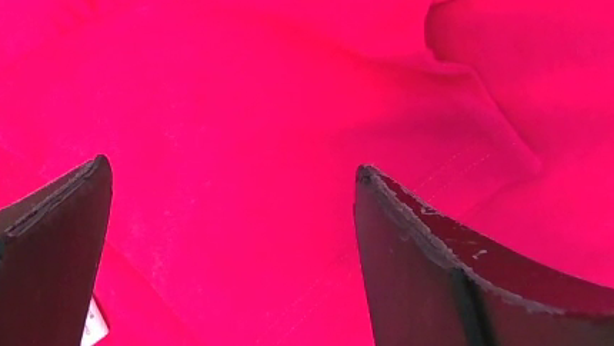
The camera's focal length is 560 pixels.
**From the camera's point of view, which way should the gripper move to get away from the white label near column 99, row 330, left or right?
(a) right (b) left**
a

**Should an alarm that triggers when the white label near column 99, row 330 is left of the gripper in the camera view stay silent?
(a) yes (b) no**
b

